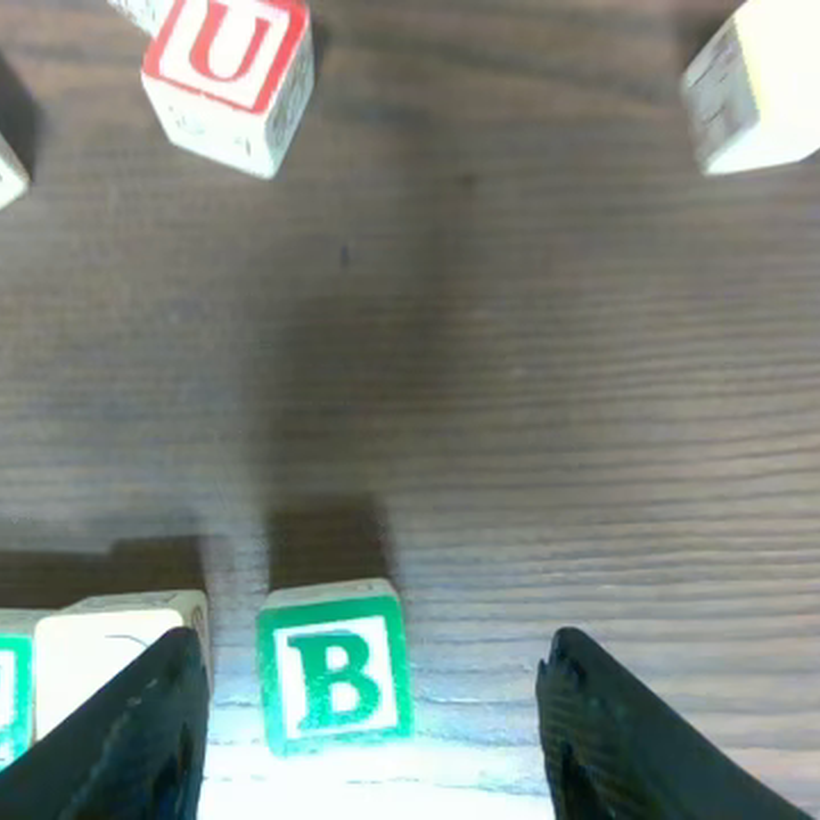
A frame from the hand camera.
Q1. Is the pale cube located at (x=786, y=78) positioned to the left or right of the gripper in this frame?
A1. Right

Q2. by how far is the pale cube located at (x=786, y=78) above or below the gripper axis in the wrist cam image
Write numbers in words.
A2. Up seven centimetres

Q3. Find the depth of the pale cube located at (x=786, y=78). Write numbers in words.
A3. Seventeen centimetres

